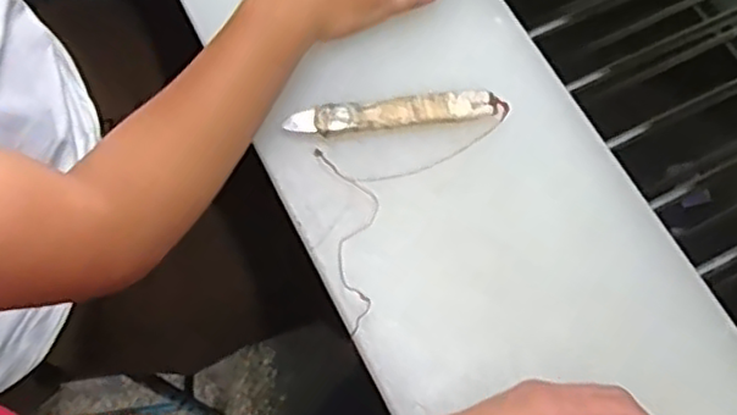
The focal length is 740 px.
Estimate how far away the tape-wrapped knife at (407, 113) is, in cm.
57.7
